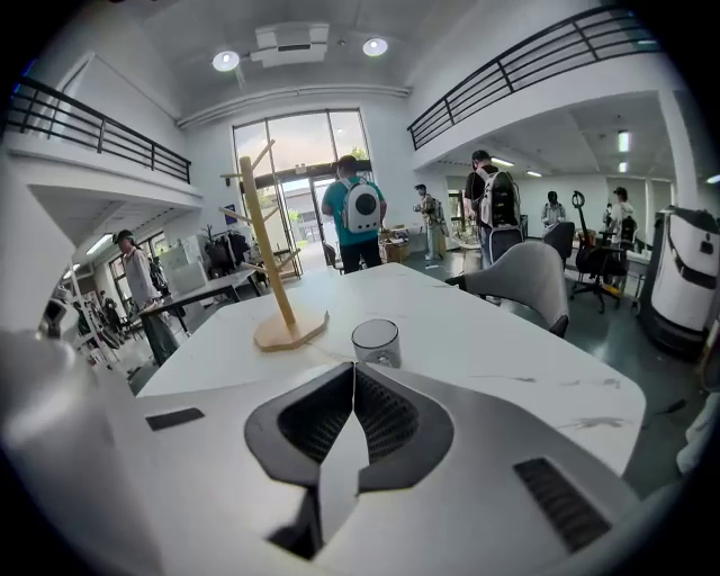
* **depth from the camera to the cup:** 0.2 m.
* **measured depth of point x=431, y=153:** 3.3 m.
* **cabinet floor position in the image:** Not in view.
